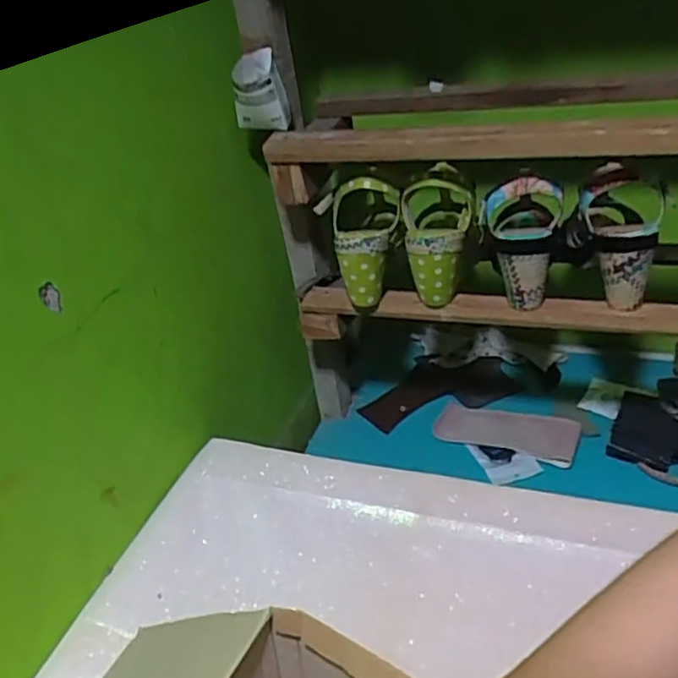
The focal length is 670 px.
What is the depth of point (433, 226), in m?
0.714
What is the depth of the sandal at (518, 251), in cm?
71.7
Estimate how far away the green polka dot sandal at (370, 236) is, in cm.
77.3
